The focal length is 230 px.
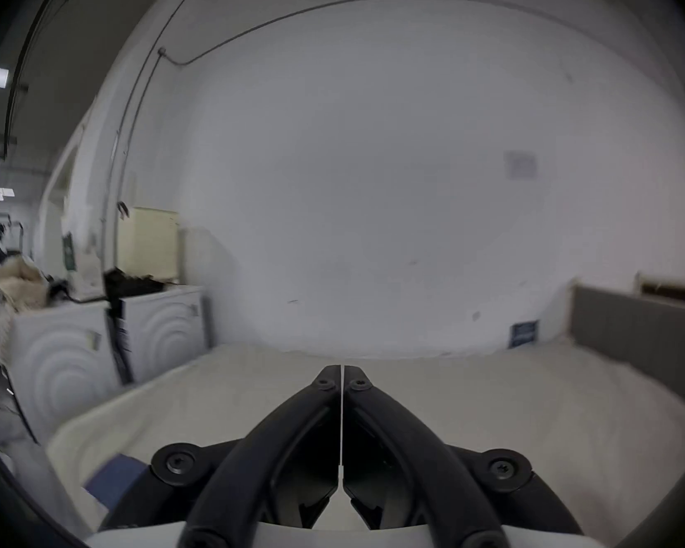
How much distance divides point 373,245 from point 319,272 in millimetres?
310

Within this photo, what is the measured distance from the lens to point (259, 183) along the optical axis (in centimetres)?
127.9

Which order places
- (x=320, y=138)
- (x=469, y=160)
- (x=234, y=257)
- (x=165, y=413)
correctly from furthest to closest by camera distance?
(x=234, y=257)
(x=320, y=138)
(x=469, y=160)
(x=165, y=413)

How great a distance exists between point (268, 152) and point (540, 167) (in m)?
1.602

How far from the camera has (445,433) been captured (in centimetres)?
50.6

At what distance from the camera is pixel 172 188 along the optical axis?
1444 millimetres

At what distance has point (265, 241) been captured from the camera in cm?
129.6

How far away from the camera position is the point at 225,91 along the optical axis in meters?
1.287

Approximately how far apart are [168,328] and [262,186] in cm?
96.5

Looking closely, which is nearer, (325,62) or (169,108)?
(325,62)

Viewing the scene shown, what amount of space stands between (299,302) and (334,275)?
9.84 inches

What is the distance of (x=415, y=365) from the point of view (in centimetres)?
97.3

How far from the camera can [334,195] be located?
1.184 m

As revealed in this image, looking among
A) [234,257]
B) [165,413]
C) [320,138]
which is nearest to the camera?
[165,413]

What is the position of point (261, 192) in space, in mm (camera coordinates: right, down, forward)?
(-481, -479, 1281)

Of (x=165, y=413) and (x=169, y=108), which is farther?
(x=169, y=108)

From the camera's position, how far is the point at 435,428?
1.756 ft

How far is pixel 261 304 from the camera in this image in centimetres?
132.8

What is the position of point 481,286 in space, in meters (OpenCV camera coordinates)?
(0.700, 0.069, 1.055)

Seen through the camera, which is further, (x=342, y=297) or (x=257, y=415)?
(x=342, y=297)

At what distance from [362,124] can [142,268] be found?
1513mm

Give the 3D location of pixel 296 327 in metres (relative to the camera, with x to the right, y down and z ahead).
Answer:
(-0.260, 0.300, 1.282)

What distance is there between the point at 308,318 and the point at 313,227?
489 mm
